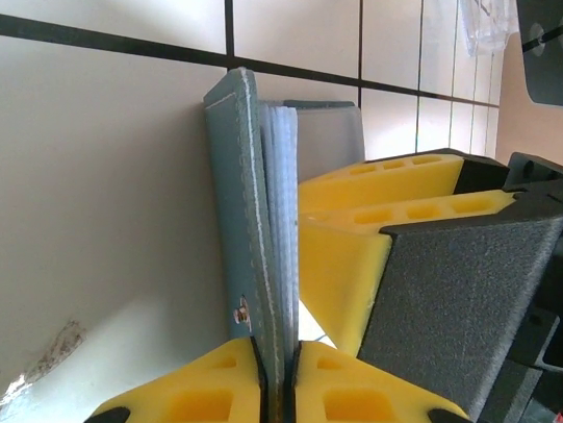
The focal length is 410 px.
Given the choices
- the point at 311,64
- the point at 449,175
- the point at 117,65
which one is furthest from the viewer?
the point at 311,64

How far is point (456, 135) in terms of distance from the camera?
1.310 feet

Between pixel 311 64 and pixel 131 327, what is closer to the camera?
pixel 131 327

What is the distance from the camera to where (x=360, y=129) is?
21.3 cm

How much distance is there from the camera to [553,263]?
102 millimetres

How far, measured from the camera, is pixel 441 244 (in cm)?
9.3

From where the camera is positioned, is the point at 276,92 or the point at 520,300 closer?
the point at 520,300

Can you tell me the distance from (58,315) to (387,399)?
2.91 inches

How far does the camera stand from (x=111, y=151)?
10.1 centimetres

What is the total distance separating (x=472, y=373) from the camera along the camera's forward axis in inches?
4.00

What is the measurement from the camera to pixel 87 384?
10.1cm

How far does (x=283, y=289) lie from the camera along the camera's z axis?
0.076 m

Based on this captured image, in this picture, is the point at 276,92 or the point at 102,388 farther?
the point at 276,92

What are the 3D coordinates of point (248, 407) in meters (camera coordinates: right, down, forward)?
(-0.005, 0.031, 0.064)

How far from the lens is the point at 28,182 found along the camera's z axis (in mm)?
85

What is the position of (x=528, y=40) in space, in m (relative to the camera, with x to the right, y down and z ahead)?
(0.086, -0.060, 0.144)

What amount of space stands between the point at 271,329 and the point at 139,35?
0.080 meters

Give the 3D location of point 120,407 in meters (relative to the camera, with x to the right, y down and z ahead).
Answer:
(-0.025, 0.031, 0.063)

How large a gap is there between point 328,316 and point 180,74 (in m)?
0.078

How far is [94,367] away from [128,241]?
33mm

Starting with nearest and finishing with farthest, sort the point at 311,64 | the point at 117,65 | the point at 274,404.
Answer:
the point at 274,404 < the point at 117,65 < the point at 311,64

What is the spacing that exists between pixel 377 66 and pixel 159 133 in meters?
0.156

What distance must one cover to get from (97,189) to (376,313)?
74 mm
